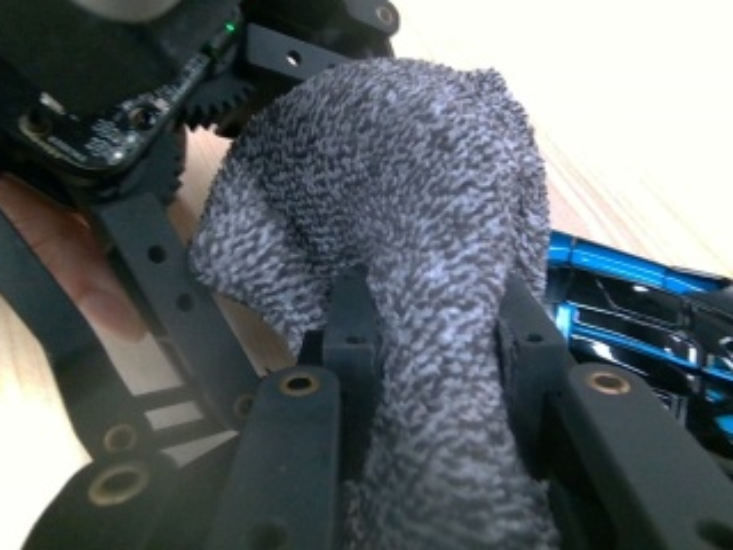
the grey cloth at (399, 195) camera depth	8 cm
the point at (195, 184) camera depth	18 cm
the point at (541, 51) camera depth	20 cm
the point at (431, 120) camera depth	8 cm
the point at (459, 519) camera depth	6 cm
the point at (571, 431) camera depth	6 cm
